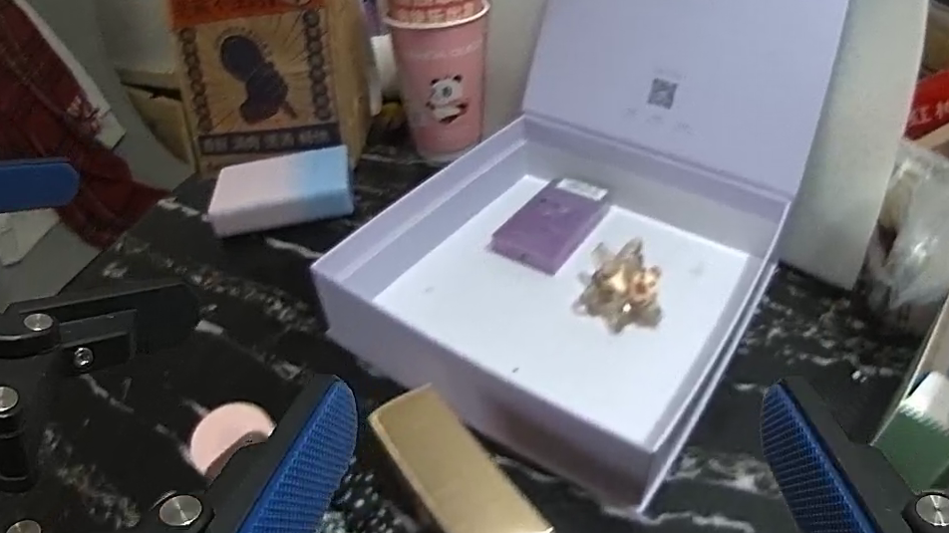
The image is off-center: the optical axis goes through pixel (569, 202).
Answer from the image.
**Question:** xyz of the gold flower-shaped hair clip relative to the camera, in m, axes x right, y down, z forward.
**Answer:** (0.037, 0.053, 0.382)

